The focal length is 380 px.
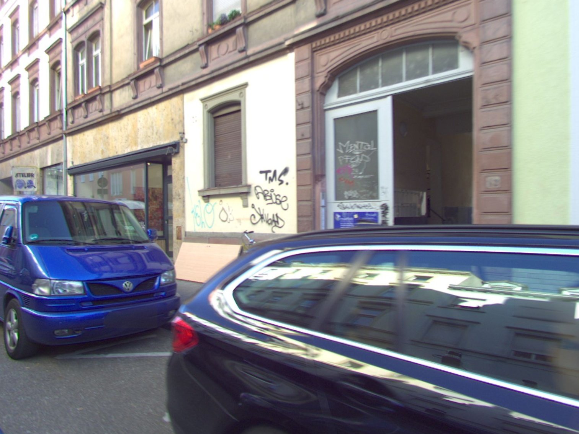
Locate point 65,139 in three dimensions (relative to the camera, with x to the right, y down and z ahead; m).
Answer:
(-7.94, -2.69, 13.11)

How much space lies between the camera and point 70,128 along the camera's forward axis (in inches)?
506

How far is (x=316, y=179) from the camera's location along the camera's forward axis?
21.3 feet

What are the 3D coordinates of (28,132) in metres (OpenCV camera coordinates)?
(-11.05, -3.50, 15.61)

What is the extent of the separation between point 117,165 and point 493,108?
9464mm

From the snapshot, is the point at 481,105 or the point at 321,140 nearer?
the point at 481,105

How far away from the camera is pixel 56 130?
1385 cm

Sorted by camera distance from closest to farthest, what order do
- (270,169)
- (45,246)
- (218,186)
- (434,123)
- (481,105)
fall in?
(45,246), (481,105), (270,169), (218,186), (434,123)

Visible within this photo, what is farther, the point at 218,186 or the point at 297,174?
the point at 218,186

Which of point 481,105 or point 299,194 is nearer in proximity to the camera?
point 481,105

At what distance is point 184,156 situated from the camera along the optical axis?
8845mm

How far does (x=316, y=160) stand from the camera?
6.55 m

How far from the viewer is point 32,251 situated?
4.02 metres

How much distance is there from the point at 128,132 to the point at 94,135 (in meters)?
2.08

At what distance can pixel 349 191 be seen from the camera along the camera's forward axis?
7457mm

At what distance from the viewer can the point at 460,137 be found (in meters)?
13.4

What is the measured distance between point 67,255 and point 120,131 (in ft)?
25.1

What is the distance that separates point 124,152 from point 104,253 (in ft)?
23.0

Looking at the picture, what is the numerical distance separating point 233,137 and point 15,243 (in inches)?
185

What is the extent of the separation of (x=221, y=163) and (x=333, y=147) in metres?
2.84

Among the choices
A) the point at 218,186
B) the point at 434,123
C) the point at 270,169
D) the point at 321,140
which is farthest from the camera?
the point at 434,123

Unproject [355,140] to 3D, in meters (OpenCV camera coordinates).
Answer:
(1.32, -1.49, 7.71)

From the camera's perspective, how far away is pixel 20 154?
16164 mm
